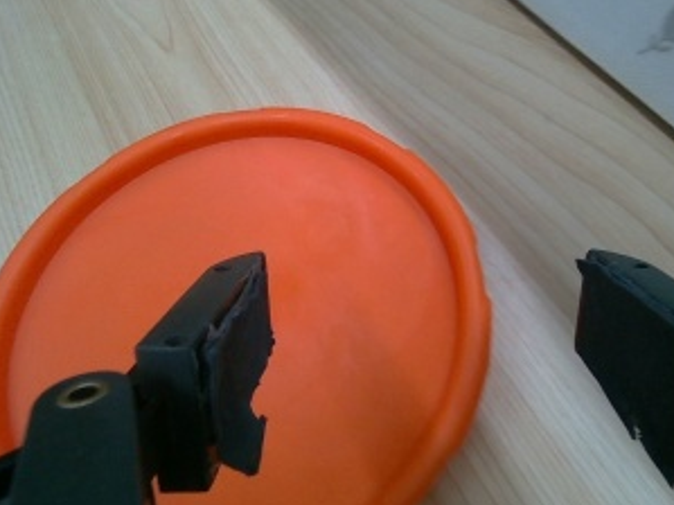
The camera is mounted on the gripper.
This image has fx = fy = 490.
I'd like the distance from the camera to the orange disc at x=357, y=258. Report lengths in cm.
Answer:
Maybe 15.6 cm.
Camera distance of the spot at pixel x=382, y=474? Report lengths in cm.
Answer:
I'd say 12.8 cm.
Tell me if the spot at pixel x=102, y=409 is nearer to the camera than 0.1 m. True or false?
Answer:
True
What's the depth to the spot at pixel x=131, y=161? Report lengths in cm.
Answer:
It's about 16.8 cm away.
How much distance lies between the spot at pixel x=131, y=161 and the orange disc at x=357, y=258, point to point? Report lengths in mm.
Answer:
81 mm or so.
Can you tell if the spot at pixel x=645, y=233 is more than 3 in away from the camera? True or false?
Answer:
True
